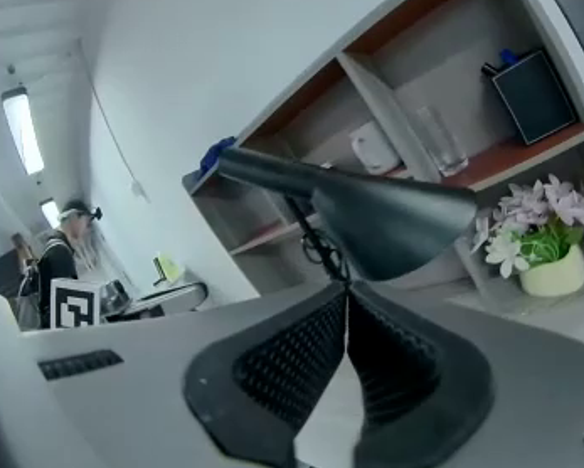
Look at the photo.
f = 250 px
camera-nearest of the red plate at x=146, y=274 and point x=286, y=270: Not in this picture
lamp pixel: x=359, y=207
